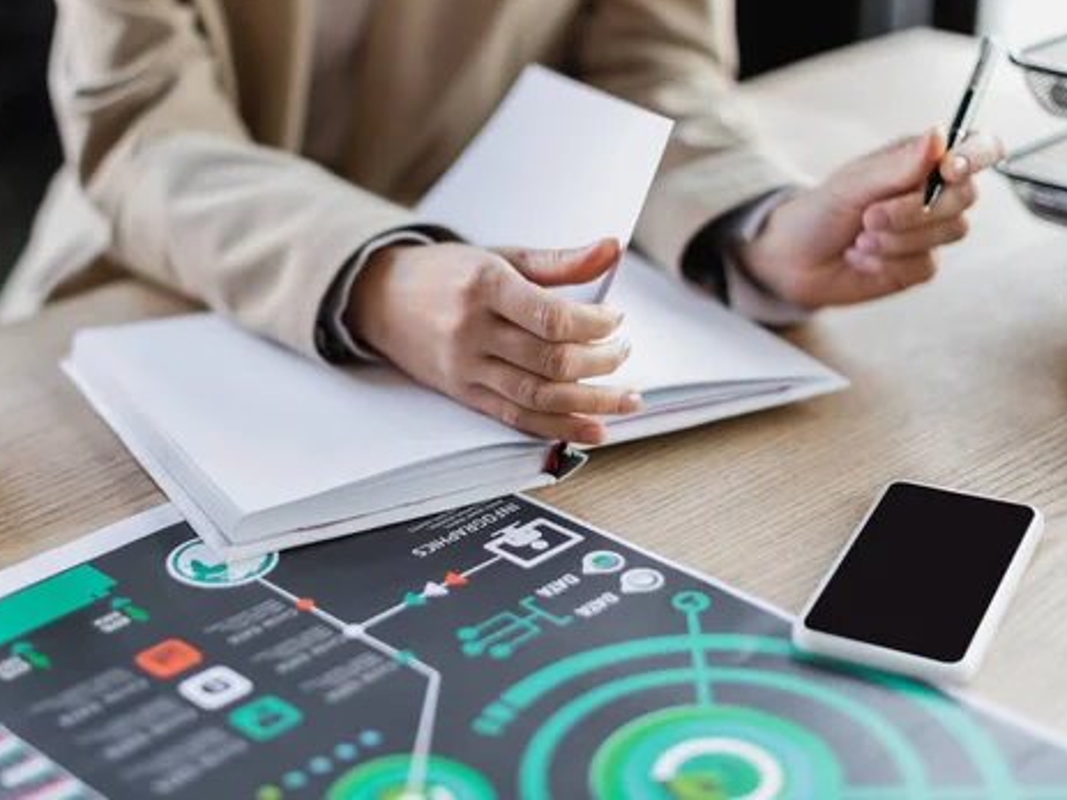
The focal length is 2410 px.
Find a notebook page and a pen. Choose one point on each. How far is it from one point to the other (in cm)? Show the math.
Notebook page: pixel (280, 411), depth: about 99.1 cm
Pen: pixel (964, 111), depth: about 102.9 cm
Difference in the image plane: about 31.7 cm
Depth difference = 102.9 - 99.1 = 3.8 cm
Distance = sqrt(difference in the image plane^2 + depth difference^2) = sqrt(31.7^2 + 3.8^2) = 31.9 cm
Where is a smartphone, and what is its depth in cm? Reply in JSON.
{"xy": [922, 584], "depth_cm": 87.7}
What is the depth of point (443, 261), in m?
0.995
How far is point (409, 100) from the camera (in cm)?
127.0
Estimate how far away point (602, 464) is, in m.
0.975
